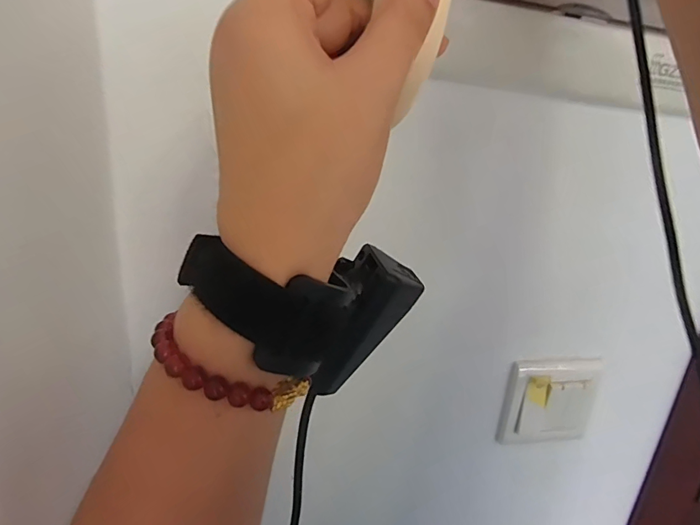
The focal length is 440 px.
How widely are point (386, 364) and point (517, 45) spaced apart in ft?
0.88

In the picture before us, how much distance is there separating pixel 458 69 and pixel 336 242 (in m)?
0.19

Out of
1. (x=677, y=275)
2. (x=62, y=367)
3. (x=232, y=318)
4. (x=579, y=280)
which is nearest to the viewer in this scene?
(x=232, y=318)

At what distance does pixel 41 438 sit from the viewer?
206mm

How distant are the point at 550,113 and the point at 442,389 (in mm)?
244

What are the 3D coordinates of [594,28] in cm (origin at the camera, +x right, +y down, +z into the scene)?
(14.6, -13.9, 25.1)

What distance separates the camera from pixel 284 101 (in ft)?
0.44

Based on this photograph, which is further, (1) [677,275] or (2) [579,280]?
(2) [579,280]

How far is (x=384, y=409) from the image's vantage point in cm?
39.0

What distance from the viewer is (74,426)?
0.22 metres

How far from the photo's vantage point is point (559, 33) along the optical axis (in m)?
0.26

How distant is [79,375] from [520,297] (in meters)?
0.31

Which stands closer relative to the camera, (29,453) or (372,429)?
(29,453)

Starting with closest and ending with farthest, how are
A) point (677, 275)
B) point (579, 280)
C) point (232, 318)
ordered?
point (232, 318) → point (677, 275) → point (579, 280)

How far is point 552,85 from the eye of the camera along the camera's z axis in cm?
28.1

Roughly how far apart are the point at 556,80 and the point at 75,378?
1.064ft

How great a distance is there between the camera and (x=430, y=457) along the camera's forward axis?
395 millimetres

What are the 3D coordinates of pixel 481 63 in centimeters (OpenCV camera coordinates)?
(8.6, -12.8, 27.9)

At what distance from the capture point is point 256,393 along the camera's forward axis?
6.07 inches

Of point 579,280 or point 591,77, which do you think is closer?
point 591,77

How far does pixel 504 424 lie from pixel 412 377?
87mm

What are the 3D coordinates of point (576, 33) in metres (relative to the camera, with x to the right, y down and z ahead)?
(0.138, -0.139, 0.257)

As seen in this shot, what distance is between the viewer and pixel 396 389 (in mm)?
391
